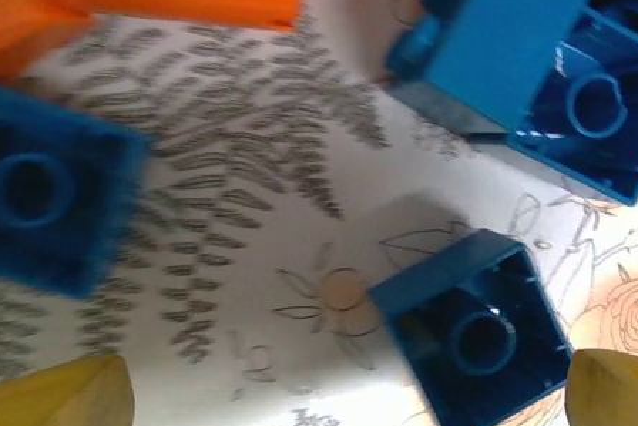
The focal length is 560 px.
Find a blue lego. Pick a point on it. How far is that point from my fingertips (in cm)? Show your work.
Where the fingertips would meet: at (348, 377), depth ≈ 9.4 cm
Blue lego: at (27, 195), depth ≈ 10.1 cm
Ahead = object depth − fingertip depth = 10.1 − 9.4 = 0.7 cm
Right of the fingertips ≈ -5.9 cm
Down from the fingertips ≈ -3.0 cm
Total distance = √(ahead² + right² + down²) = √(0.7² + (-5.9)² + (-3.0)²) = 6.7 cm
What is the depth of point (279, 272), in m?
0.127
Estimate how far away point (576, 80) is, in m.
0.110
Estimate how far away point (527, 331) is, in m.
0.120
